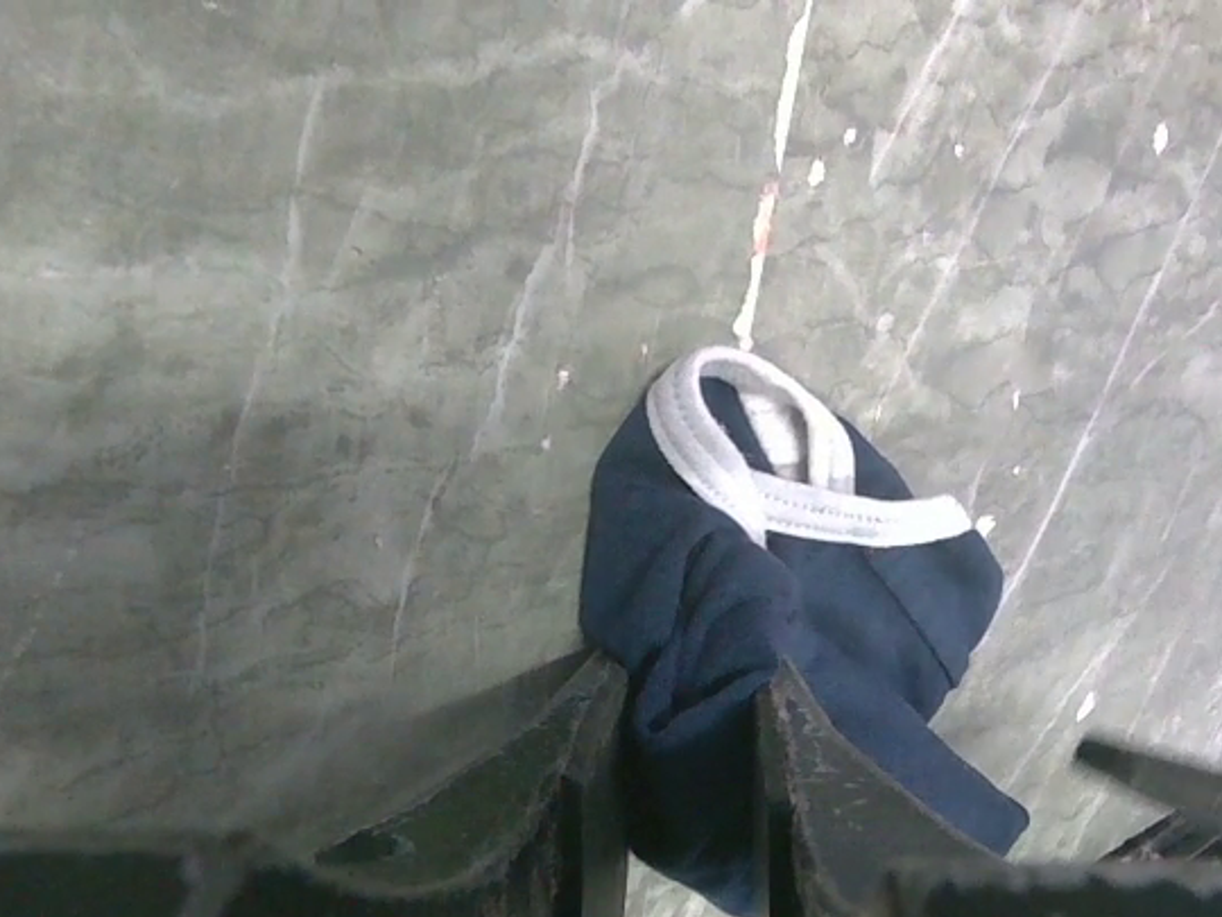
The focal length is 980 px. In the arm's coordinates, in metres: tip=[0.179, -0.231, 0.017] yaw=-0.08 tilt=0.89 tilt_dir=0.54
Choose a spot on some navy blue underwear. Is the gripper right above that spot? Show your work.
Navy blue underwear: pixel (811, 576)
Going straight down, the gripper lands at: (651, 640)
Error right in the picture ~ 0.023 m
Error up in the picture ~ 0.008 m
Picture right, in the arm's axes = (cos(yaw), sin(yaw)) = (cos(-0.08), sin(-0.08)) = (0.997, -0.080)
Picture up, in the arm's axes = (-sin(yaw), cos(yaw)) = (0.080, 0.997)
Move = error right * picture right + error up * picture up = 0.023 * (0.997, -0.080) + 0.008 * (0.080, 0.997) = (0.024, 0.006) m
Goal = tip + move = (0.179, -0.231) + (0.024, 0.006) = (0.203, -0.225) m
Distance to move = sqrt(0.024**2 + 0.006**2) = 0.025 m
Lined up (within 0.02 m)? 0.025 >= 0.02, so no
